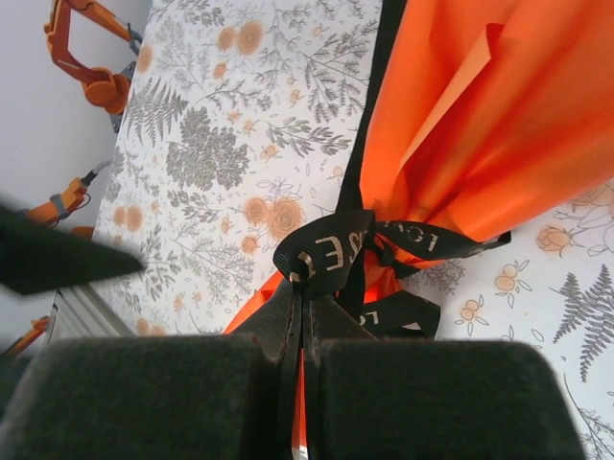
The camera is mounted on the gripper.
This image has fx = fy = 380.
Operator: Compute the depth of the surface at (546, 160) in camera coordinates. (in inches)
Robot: It's roughly 7.7 inches from the lens.
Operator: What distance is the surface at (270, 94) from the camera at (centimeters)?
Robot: About 41.7 centimeters.
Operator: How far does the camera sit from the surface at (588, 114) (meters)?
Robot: I'd say 0.189 meters.
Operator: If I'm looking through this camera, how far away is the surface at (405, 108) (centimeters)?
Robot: It's about 25.6 centimeters away.
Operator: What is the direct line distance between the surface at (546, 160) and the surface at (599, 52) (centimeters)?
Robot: Roughly 5.4 centimeters in a straight line.
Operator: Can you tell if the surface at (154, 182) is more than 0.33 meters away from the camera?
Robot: Yes.
